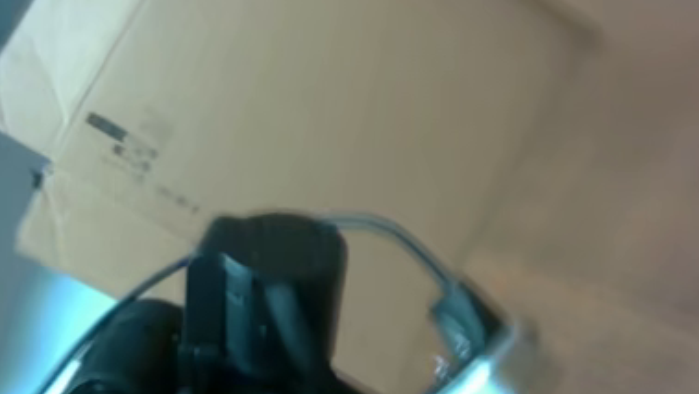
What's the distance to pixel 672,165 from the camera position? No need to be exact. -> 0.70 m.
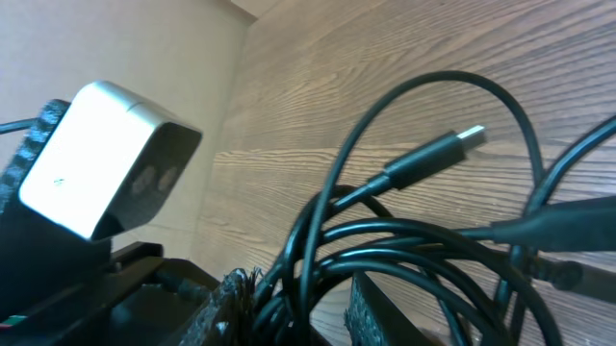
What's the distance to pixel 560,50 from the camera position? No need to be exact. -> 0.24 m.
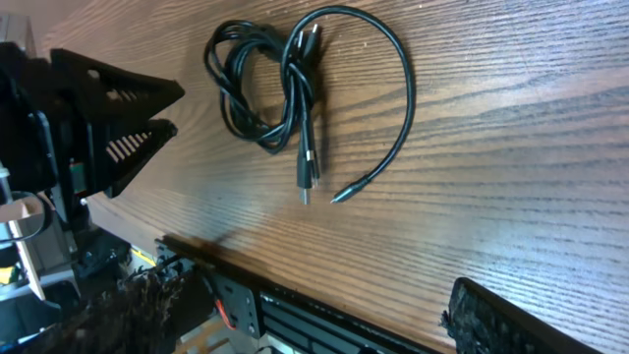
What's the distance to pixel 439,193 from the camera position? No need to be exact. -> 0.22 m.
